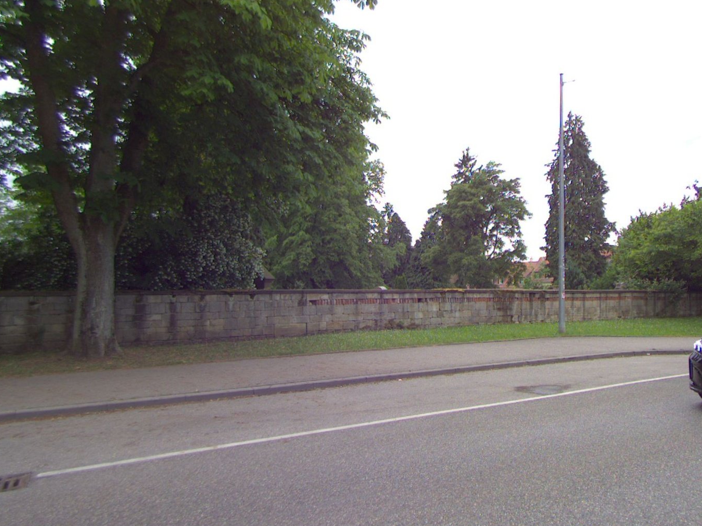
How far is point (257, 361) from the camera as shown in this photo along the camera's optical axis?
33.9 ft

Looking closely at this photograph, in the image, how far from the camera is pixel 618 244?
92.4 ft

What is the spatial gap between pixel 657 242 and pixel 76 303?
74.3 ft

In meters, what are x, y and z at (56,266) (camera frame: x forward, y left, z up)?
(13.21, 7.15, -0.09)

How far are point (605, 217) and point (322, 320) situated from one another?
157ft

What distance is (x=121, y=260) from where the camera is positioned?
45.1 feet

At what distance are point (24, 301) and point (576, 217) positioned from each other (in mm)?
49466

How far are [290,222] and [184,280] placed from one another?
22.7m

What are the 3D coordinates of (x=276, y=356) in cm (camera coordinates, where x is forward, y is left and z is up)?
(1090, 154, -189)

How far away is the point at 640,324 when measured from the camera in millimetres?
17692

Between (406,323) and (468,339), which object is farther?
(406,323)

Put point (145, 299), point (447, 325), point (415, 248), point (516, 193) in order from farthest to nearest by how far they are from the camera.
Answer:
point (415, 248)
point (516, 193)
point (447, 325)
point (145, 299)

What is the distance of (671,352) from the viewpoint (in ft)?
39.5

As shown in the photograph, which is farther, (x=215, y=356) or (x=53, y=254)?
(x=53, y=254)

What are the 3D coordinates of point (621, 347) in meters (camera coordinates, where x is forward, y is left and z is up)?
(12.35, -6.86, -2.07)

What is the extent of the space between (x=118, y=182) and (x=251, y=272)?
14.6 feet

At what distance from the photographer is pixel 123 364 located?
32.7ft

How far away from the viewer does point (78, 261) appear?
11.1 meters

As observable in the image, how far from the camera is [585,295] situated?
21.6m

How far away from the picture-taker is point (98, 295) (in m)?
11.1

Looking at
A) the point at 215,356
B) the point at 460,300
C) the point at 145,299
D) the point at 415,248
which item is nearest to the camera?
the point at 215,356

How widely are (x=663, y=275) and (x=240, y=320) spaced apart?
22598 mm

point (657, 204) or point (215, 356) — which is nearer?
point (215, 356)
